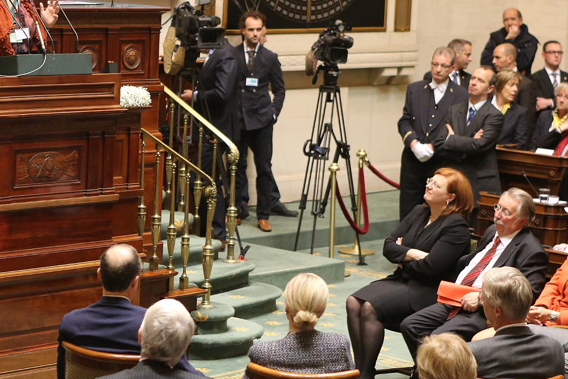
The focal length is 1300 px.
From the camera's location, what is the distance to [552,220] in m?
7.99

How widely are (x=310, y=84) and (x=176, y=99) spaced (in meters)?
3.87

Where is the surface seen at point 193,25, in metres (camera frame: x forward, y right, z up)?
(8.26, -0.58, 1.05)

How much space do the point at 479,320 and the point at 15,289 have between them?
2209 mm

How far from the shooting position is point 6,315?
6.26 metres

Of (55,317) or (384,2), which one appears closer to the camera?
(55,317)

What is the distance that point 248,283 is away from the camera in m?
8.22

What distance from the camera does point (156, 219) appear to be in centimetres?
710

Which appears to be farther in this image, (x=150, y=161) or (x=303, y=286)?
(x=150, y=161)

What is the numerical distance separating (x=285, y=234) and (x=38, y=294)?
3.81 metres

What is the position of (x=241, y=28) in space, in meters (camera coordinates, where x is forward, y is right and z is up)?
(9.99, -0.32, 1.24)

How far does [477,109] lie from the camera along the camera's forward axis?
910cm

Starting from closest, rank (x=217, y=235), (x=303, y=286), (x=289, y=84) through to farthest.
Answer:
(x=303, y=286) → (x=217, y=235) → (x=289, y=84)

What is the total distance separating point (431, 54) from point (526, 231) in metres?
6.79

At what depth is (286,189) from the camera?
37.8 ft

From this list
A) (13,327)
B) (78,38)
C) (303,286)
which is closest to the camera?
(303,286)

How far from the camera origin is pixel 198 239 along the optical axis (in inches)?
322

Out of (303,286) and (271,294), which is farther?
(271,294)

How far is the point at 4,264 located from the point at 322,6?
19.5 feet

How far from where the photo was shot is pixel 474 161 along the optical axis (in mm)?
9187

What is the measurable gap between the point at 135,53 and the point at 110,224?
1.62 meters

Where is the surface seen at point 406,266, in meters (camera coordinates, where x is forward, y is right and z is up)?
(6.63, 0.62, -0.39)

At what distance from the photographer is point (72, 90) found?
634 cm
